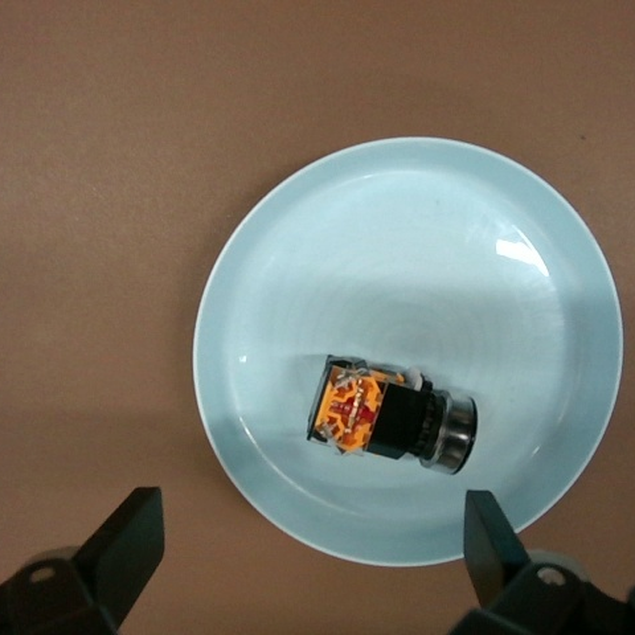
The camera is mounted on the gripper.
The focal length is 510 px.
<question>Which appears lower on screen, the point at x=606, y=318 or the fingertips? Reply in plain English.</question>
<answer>The fingertips are lower in the image.</answer>
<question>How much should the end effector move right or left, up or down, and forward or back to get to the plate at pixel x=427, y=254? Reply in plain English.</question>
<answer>It's 47 mm right, 87 mm up and 74 mm forward.</answer>
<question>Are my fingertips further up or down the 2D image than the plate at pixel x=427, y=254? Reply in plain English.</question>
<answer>In the 2D image, the fingertips appear further down.</answer>
